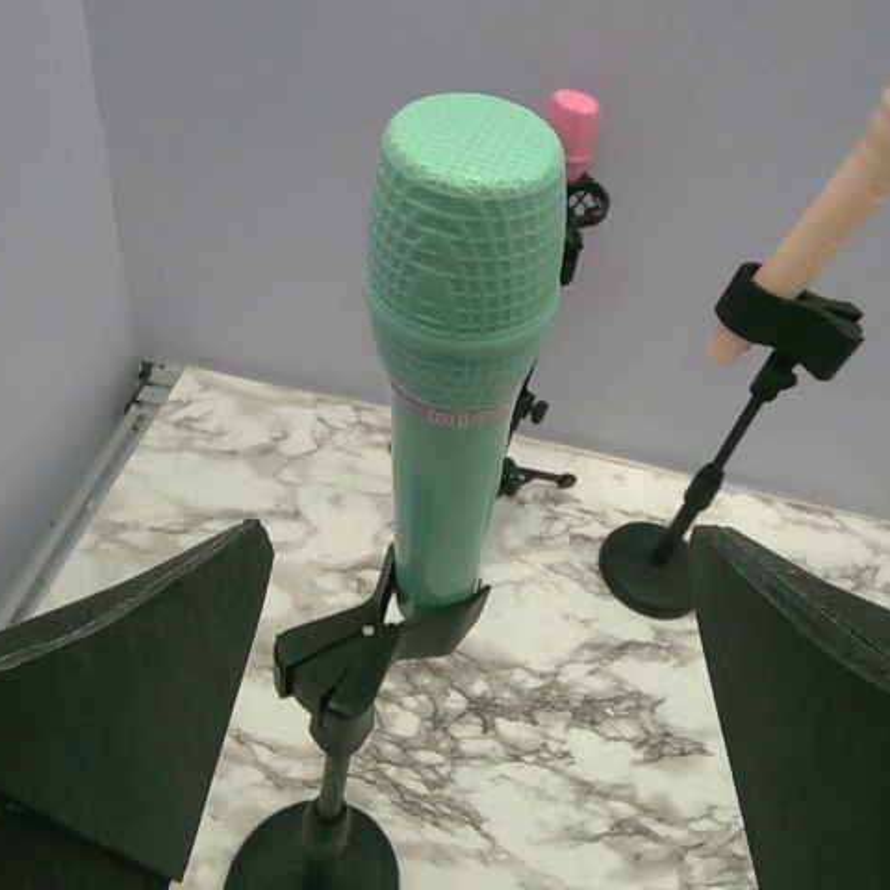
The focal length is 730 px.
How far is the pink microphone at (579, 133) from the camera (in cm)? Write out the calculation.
Real size ≈ 5.2 cm
Opposite edges: (564, 89), (589, 159)
Size in the image = sqrt((589 - 564)^2 + (159 - 89)^2) = 74 px
Depth = focal length * real size / size in the image = 730 * 5.2 / 74 = 51.3 cm
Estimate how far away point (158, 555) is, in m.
0.61
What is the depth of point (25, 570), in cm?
57.5
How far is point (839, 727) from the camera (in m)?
0.08
